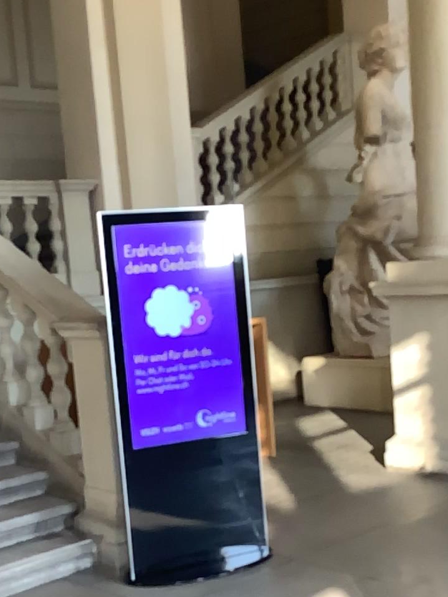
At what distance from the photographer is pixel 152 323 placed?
16.0ft

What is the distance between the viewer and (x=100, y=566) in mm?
4900

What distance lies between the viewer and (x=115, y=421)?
489 centimetres

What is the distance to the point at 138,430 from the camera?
4838 mm

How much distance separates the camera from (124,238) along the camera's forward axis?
4.92 metres

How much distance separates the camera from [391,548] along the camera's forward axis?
485 cm
